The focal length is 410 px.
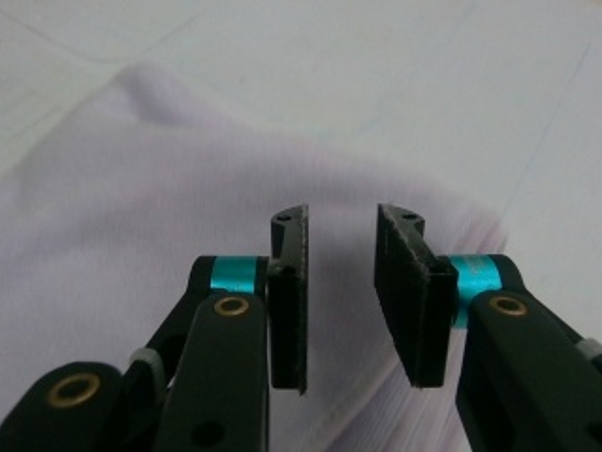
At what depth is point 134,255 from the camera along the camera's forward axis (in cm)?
16.8

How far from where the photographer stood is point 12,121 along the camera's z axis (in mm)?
205

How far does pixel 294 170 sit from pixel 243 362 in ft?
0.47

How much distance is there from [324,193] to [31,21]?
8.48 inches

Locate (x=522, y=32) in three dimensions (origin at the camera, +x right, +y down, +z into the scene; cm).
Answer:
(13.2, -11.5, 24.2)

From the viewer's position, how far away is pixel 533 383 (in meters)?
0.05

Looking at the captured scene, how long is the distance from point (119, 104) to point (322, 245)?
13.2 centimetres

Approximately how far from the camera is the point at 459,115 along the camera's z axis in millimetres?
208

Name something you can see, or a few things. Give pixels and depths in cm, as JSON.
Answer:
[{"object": "folded lilac towel", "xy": [93, 283], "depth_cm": 16.2}]

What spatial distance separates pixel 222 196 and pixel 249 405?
142 mm

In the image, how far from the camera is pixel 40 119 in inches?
8.09

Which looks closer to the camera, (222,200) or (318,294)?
(318,294)

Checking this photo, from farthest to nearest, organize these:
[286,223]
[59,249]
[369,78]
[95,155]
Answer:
[369,78] > [95,155] > [59,249] > [286,223]

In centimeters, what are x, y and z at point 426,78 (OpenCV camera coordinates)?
(6.8, -8.0, 22.2)

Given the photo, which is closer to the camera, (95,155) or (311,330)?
(311,330)

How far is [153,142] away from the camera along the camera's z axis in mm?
198

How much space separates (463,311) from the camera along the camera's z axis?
0.08 m

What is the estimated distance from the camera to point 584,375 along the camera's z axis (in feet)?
0.17
